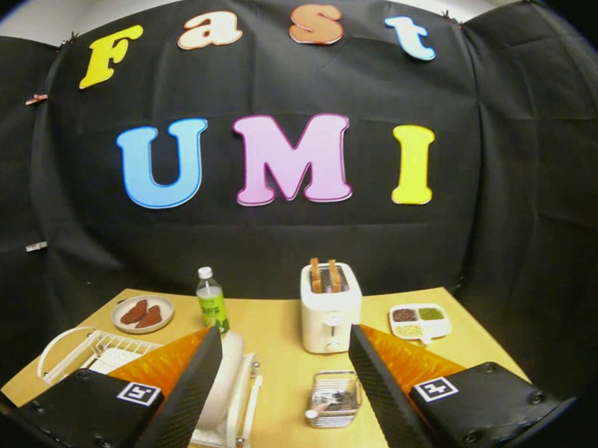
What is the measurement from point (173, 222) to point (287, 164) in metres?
0.404

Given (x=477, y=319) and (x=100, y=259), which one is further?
(x=477, y=319)

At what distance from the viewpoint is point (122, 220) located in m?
0.708

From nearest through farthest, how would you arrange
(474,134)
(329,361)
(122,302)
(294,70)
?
1. (329,361)
2. (122,302)
3. (294,70)
4. (474,134)

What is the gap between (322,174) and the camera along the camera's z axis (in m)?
0.753

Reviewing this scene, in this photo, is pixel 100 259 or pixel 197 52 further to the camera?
pixel 100 259

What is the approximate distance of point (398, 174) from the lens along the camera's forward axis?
78.5 cm

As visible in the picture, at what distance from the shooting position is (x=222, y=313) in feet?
1.753

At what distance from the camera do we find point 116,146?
2.143ft

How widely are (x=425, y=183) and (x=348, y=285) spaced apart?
1.726 feet

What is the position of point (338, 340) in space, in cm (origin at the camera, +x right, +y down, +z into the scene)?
(8.1, 26.7, 46.7)

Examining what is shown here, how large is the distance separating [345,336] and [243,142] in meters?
0.636

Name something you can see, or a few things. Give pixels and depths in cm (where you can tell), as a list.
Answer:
- green-labelled bottle (211, 300): 51.0 cm
- divided white tray (420, 320): 55.9 cm
- small wire basket (335, 398)
- white wire rack (91, 352)
- white toaster (330, 309): 45.2 cm
- white dish rack (233, 411): 27.5 cm

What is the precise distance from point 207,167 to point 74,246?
0.631 meters

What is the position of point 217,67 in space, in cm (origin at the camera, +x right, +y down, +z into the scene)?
(-25.1, -56.9, 64.8)

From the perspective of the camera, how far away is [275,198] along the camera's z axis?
0.751 meters

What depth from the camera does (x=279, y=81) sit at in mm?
685

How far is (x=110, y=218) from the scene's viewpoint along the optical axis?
70.1 cm
